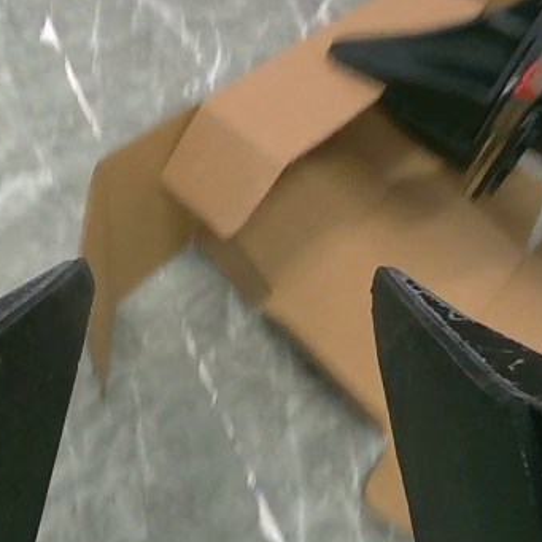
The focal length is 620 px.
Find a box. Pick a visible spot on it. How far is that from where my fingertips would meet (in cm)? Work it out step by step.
Where the fingertips would meet: pixel (229, 278), depth ≈ 14.9 cm
Box: pixel (367, 212), depth ≈ 38.1 cm
Forward = object depth - fingertip depth = 38.1 - 14.9 = 23.2 cm
Right of the fingertips ≈ 7.6 cm
Down from the fingertips ≈ -1.3 cm
Straight-line distance = √(forward² + right² + down²) = √(23.2² + 7.6² + (-1.3)²) = 24.4 cm
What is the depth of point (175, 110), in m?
0.39
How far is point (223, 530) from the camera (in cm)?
25.3
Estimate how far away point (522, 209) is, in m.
0.43
